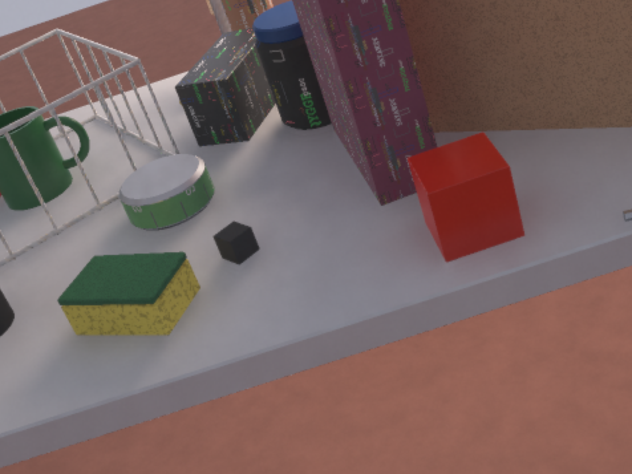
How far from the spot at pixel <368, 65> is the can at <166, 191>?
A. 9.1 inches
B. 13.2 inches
A
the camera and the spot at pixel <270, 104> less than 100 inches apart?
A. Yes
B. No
A
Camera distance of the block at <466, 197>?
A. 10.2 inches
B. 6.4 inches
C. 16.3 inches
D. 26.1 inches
D
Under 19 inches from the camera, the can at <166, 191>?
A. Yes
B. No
B
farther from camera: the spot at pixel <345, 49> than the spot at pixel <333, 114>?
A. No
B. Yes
A
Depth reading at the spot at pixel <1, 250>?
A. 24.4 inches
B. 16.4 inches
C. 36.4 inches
C
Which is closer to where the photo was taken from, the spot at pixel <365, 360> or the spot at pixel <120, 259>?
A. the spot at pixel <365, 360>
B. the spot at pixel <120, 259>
B
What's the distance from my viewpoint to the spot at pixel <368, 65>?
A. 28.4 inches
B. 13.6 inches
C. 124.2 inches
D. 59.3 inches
A
